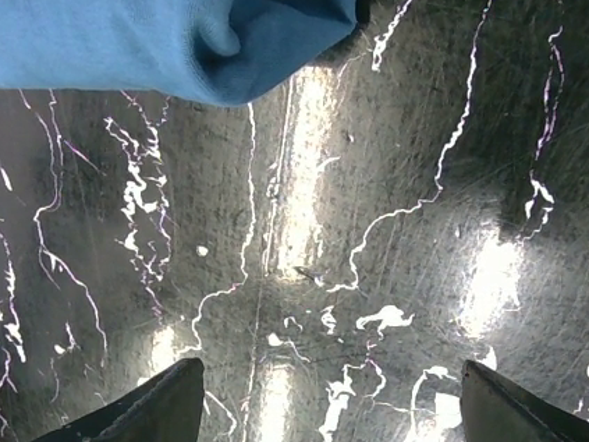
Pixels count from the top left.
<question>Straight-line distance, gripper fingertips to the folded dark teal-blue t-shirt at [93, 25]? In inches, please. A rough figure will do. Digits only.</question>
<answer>4</answer>
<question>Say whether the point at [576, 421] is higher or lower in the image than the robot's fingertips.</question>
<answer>lower</answer>
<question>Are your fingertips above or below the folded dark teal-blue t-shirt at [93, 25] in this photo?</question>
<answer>below</answer>
